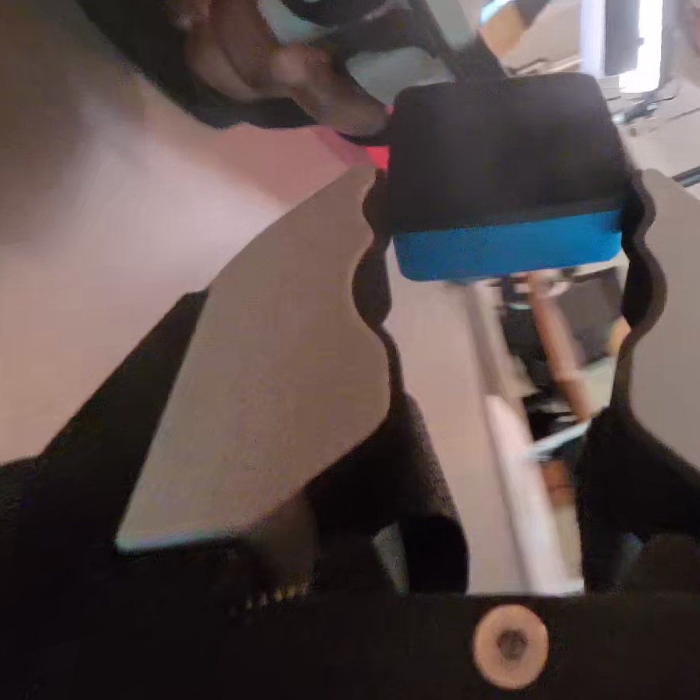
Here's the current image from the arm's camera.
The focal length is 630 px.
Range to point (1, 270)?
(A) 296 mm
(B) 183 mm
(B)
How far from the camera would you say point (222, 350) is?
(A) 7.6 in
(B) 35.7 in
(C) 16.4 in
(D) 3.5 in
(D)
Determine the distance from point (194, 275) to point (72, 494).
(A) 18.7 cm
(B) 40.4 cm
(A)
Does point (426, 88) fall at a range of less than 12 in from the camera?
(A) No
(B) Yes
(B)
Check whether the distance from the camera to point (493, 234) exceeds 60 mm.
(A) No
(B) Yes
(B)
